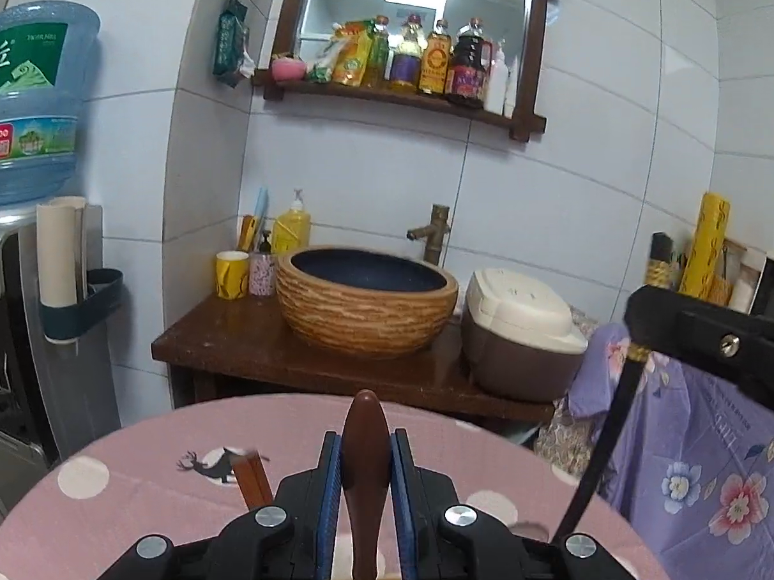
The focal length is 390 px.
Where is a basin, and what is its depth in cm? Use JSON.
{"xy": [356, 301], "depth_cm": 65.6}
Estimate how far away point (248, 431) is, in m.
0.505
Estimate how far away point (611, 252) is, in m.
1.005
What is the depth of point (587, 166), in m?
0.907
